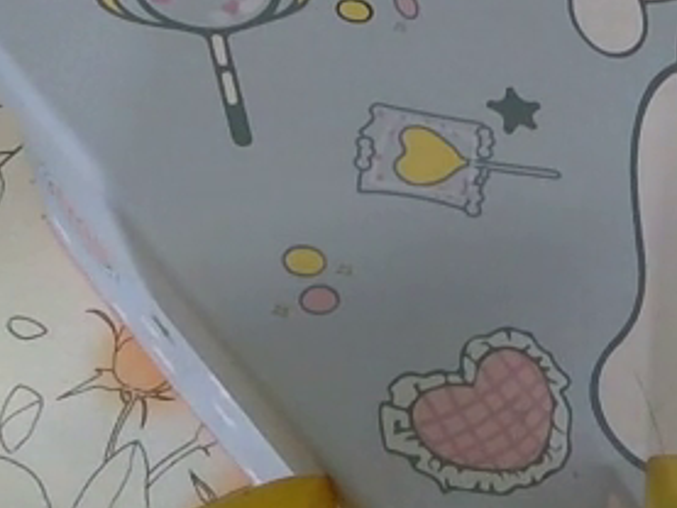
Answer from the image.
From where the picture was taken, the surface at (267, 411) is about 0.100 meters away.
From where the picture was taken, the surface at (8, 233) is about 0.171 meters away.
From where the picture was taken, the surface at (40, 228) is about 0.172 meters away.
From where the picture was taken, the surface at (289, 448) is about 0.102 meters away.
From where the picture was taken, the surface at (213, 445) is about 0.164 meters away.
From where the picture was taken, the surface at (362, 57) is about 0.110 meters away.
